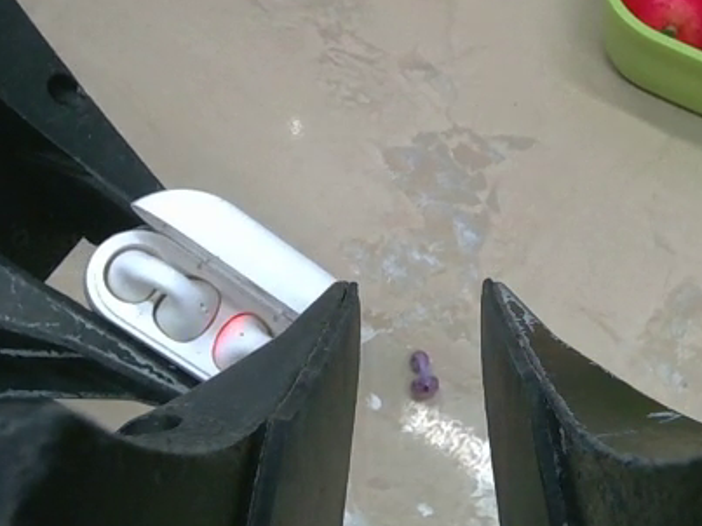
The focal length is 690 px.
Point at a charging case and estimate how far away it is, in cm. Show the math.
Pixel: (199, 234)
Opposite edges: (155, 351), (248, 216)
Size in the image = √((248 - 155)² + (351 - 216)²) = 164 px
Physical size ≈ 3.9 cm
Distance = focal length · physical size / size in the image = 690 · 3.9 / 164 = 16.4 cm
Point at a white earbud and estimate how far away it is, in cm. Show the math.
Pixel: (138, 274)
Opposite edges: (106, 268), (210, 321)
Size in the image = √((210 - 106)² + (321 - 268)²) = 117 px
Physical size ≈ 2.7 cm
Distance = focal length · physical size / size in the image = 690 · 2.7 / 117 = 15.9 cm
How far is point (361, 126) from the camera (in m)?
0.525
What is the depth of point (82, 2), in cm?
56.4
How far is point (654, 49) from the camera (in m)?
0.487
